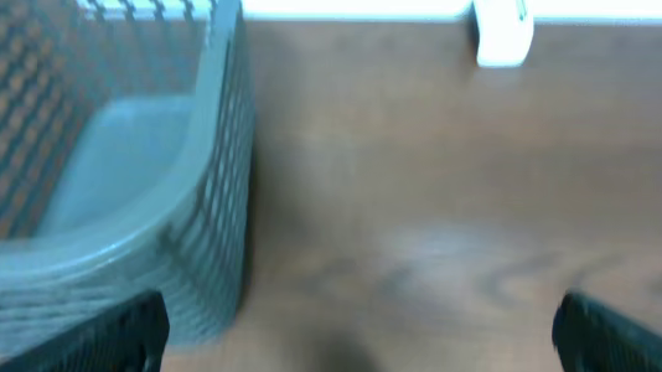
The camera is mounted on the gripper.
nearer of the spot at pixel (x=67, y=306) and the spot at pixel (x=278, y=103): spot at pixel (x=67, y=306)
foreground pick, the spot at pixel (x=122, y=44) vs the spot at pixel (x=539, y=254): spot at pixel (x=539, y=254)
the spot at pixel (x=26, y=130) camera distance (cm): 48.3
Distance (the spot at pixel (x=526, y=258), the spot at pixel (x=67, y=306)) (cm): 44.2
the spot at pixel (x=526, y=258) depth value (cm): 46.0
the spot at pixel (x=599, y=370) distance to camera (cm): 7.8
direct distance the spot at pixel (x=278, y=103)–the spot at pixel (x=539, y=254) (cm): 42.5
